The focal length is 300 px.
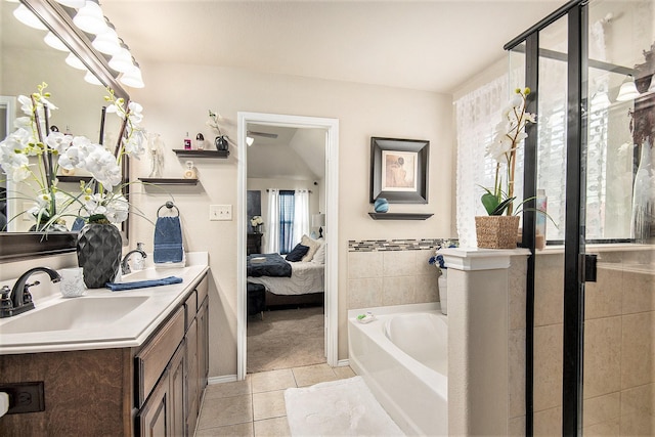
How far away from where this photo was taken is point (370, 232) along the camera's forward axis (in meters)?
2.62

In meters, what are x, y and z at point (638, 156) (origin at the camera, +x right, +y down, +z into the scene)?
(1.07, -0.21, 1.02)

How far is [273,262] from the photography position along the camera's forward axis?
14.3 ft

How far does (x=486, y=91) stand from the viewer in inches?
90.7

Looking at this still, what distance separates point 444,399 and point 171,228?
6.49ft

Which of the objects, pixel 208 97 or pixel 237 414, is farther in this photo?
pixel 208 97

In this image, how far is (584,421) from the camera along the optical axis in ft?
3.55

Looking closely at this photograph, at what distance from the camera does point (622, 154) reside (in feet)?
3.39

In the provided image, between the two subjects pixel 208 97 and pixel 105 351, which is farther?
pixel 208 97

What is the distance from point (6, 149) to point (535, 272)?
6.66 ft

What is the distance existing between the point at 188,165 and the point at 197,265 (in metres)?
0.77

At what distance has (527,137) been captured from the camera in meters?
1.26

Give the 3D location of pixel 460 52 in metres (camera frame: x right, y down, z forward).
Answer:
(0.95, -1.19, 2.13)

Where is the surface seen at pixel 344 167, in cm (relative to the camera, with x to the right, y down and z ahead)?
(15, -44, 256)

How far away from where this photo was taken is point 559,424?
1138mm

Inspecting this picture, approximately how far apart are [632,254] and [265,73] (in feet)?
8.11

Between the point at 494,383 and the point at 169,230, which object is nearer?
the point at 494,383

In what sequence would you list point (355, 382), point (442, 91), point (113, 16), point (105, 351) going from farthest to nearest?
point (442, 91) → point (355, 382) → point (113, 16) → point (105, 351)

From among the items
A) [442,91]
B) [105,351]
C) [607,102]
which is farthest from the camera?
[442,91]

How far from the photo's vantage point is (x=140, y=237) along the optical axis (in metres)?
2.21

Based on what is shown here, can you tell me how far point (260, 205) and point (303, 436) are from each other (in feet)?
18.2

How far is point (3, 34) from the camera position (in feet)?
3.35

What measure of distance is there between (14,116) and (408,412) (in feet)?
7.44
